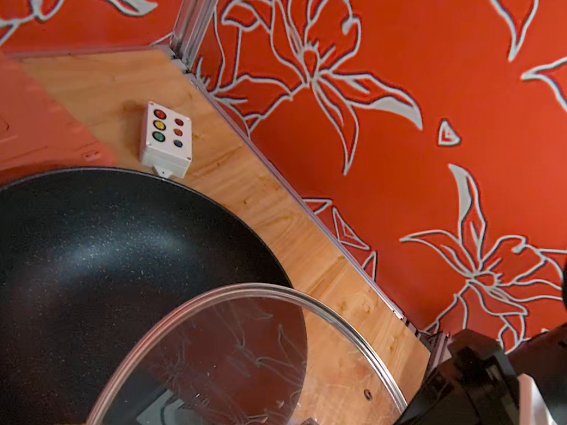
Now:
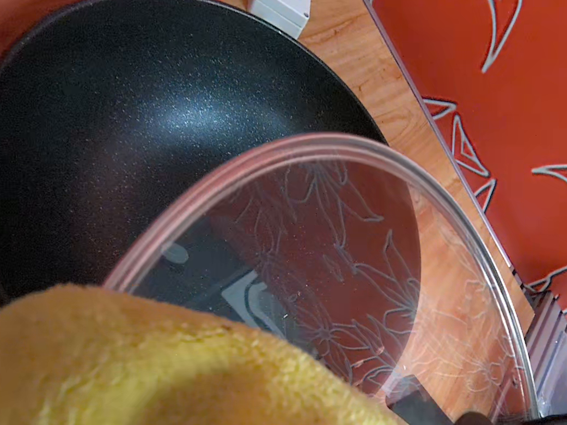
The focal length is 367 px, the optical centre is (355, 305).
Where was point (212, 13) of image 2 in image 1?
[106, 176]
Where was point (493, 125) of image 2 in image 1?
[362, 211]
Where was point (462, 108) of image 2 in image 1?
[336, 202]
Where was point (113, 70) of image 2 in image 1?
[26, 228]
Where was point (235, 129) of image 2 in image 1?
[136, 252]
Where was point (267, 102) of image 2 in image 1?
[161, 228]
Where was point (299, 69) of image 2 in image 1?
[184, 202]
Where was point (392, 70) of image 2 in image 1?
[272, 183]
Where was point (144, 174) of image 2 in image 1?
[57, 301]
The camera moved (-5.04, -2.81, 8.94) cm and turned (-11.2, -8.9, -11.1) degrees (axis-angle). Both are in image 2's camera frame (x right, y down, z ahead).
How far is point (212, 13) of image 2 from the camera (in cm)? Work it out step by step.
Match in image 1: (106, 176)
Lens distortion: small, but non-square pixels can throw off triangulation
Depth by eye ≈ 27.2 cm
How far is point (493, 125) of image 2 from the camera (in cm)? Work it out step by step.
Match in image 1: (362, 211)
Lens distortion: small, but non-square pixels can throw off triangulation
Depth by eye ≈ 59.0 cm
